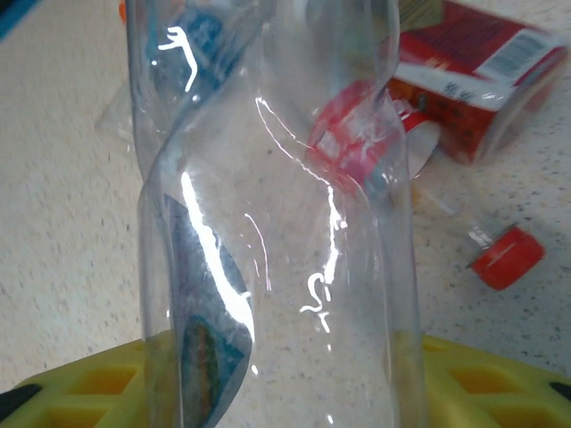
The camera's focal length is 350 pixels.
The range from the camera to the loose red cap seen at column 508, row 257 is 15 centimetres.
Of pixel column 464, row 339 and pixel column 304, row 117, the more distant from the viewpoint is pixel column 304, row 117.
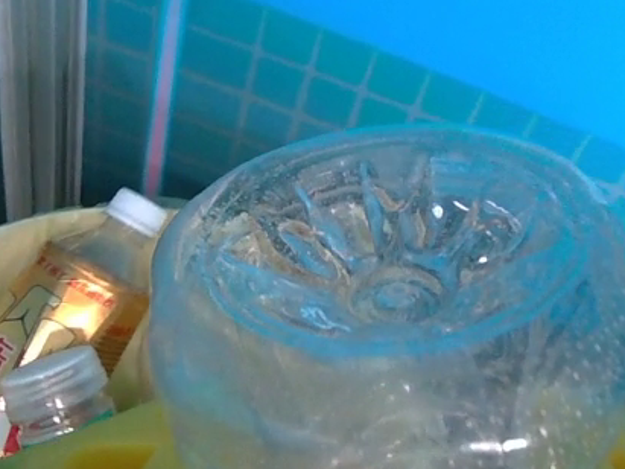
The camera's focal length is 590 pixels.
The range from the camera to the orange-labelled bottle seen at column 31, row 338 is 30 centimetres.
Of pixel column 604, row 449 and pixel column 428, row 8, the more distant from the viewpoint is pixel column 428, row 8.
